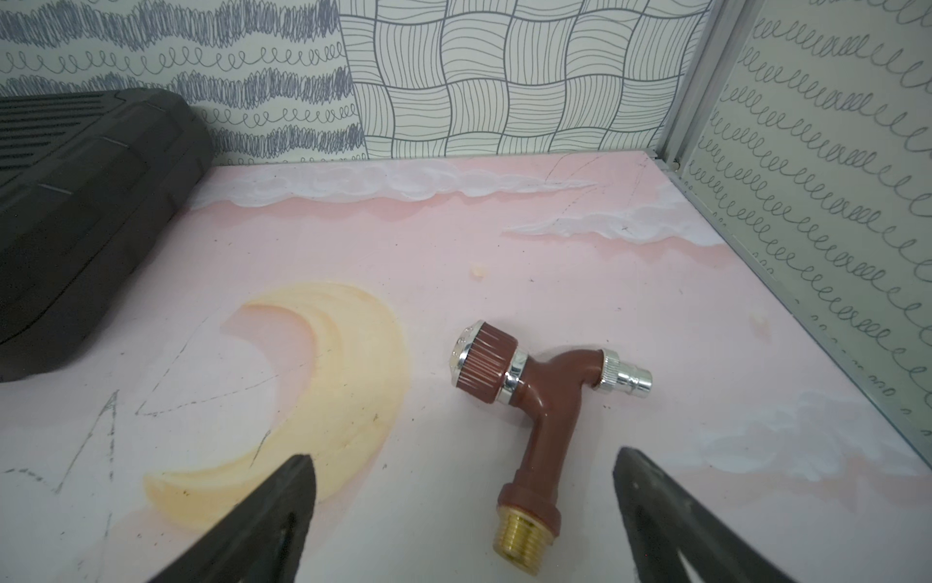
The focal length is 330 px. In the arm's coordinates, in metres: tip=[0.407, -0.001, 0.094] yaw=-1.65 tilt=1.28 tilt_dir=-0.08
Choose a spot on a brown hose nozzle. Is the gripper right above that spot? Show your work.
Brown hose nozzle: at (496, 373)
Going straight down, the gripper lands at: (463, 538)
Gap right in the image ≈ 0.016 m
Gap up in the image ≈ 0.059 m
Image right, in the arm's axes = (cos(yaw), sin(yaw)) = (cos(-1.65), sin(-1.65)) = (-0.079, -0.997)
Image up, in the arm's axes = (-sin(yaw), cos(yaw)) = (0.997, -0.079)
Move = gap right * image right + gap up * image up = 0.016 * (-0.079, -0.997) + 0.059 * (0.997, -0.079) = (0.058, -0.021) m
New position = tip + move = (0.407, -0.001) + (0.058, -0.021) = (0.465, -0.022) m
Length of the move = sqrt(0.058^2 + (-0.021)^2) = 0.062 m
Lined up (within 0.02 m)? 0.062 >= 0.02, so no
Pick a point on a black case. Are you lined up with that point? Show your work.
Black case: at (105, 159)
Going straight down, the gripper lands at: (463, 538)
Gap right in the image ≈ -0.267 m
Gap up in the image ≈ 0.197 m
Image right, in the arm's axes = (cos(yaw), sin(yaw)) = (cos(-1.65), sin(-1.65)) = (-0.079, -0.997)
Image up, in the arm's axes = (-sin(yaw), cos(yaw)) = (0.997, -0.079)
Move = gap right * image right + gap up * image up = -0.267 * (-0.079, -0.997) + 0.197 * (0.997, -0.079) = (0.218, 0.251) m
New position = tip + move = (0.407, -0.001) + (0.218, 0.251) = (0.625, 0.250) m
Length of the move = sqrt(0.218^2 + 0.251^2) = 0.332 m
Lined up (within 0.02 m)? 0.332 >= 0.02, so no
